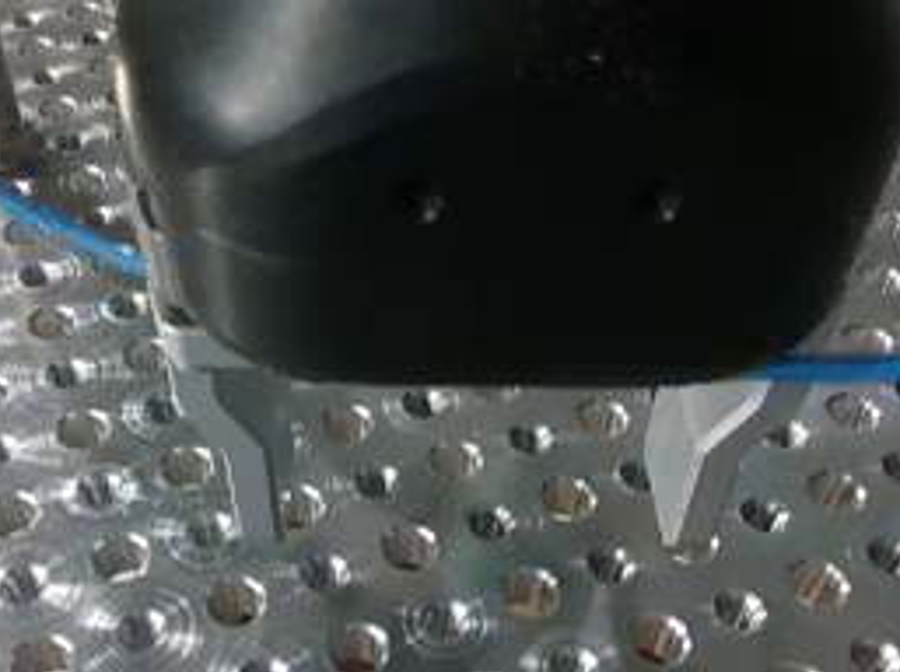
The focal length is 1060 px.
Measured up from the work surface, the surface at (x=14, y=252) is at 0 mm.
